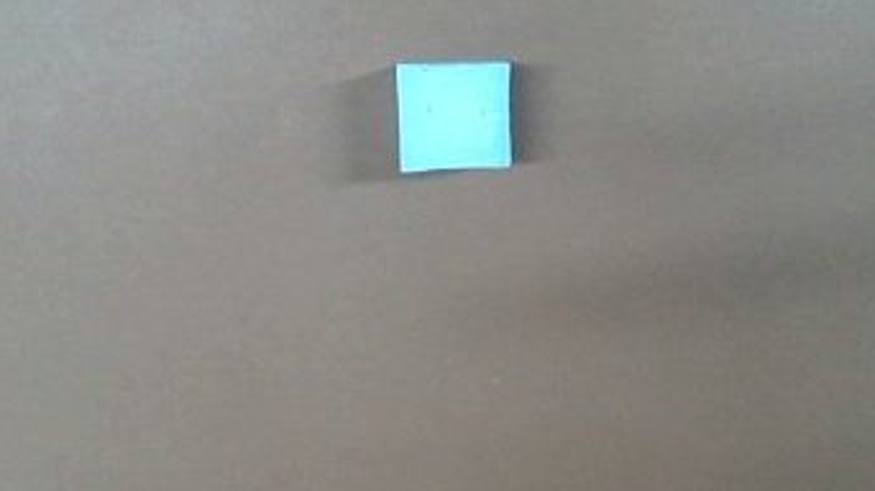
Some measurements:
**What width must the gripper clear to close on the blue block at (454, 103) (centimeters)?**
6.0 cm

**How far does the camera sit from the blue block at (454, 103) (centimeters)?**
55.4 cm

